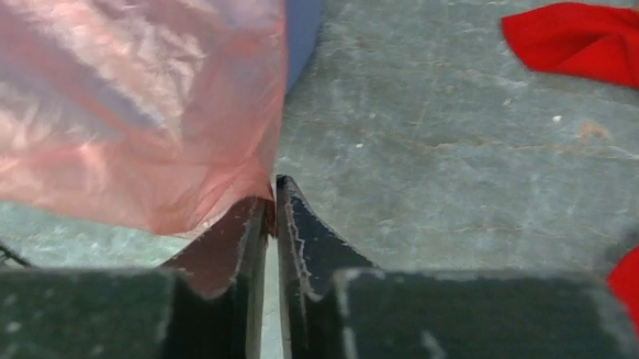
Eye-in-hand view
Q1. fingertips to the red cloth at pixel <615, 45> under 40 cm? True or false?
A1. True.

